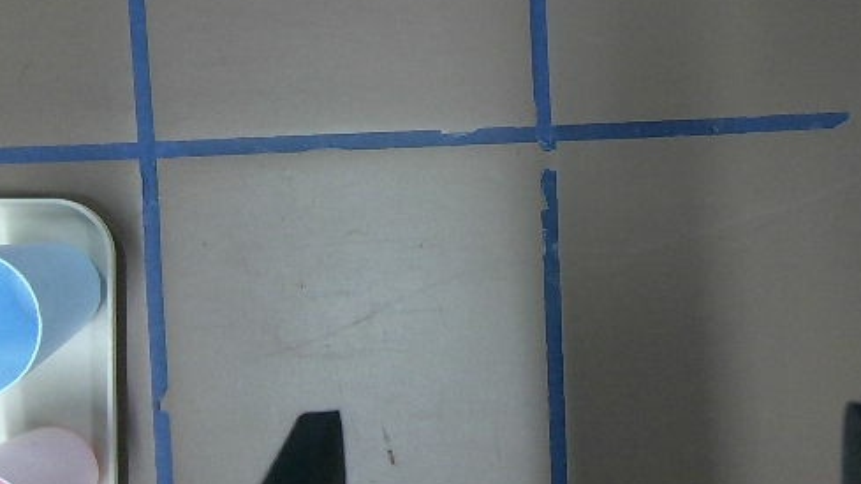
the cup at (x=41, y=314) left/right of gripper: left
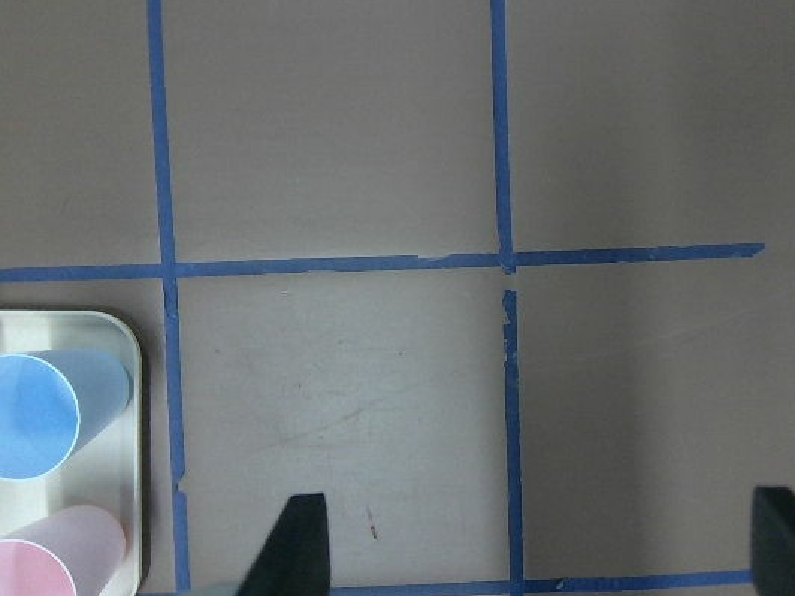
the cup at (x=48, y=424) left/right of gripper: left
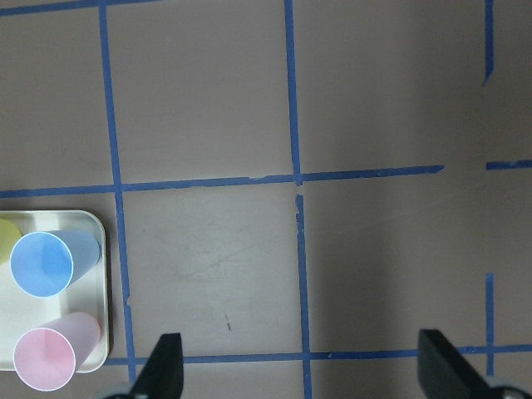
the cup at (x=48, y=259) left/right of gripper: left
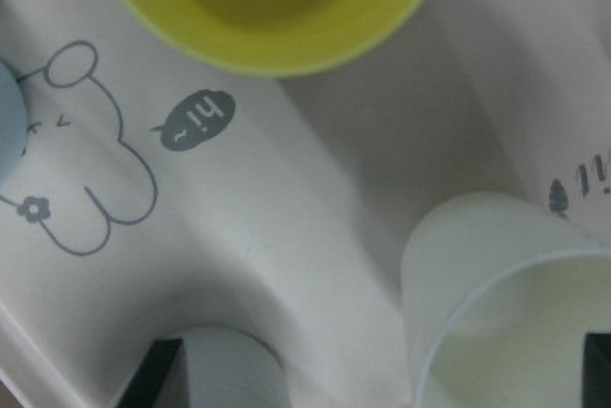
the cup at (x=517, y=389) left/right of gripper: right
